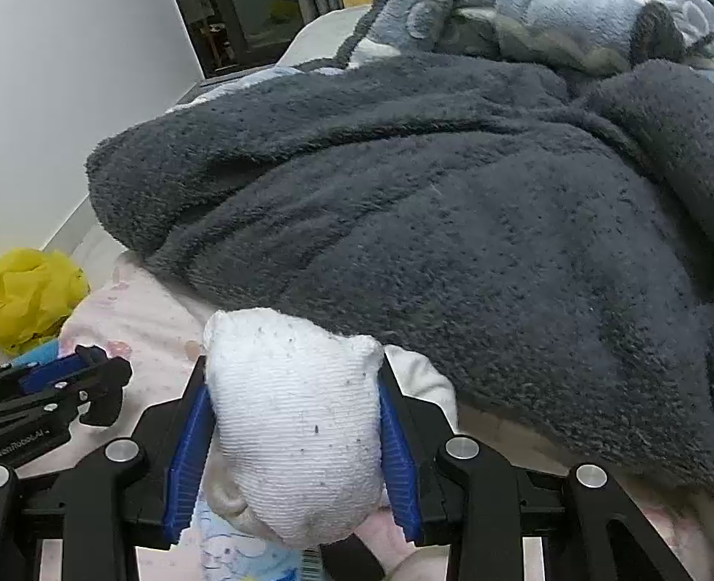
* **the white sock at <300, 442>-to-point at <234, 213> depth gap (centimeters):** 18.1
* **the point at <544, 492>-to-point at <560, 332> depth gap (centimeters):** 10.8
* **the point at <249, 170>-to-point at <253, 8> depth gap (centimeters):** 173.3
* **the point at <253, 526>-to-point at <172, 371> depth gap (centimeters):** 16.2
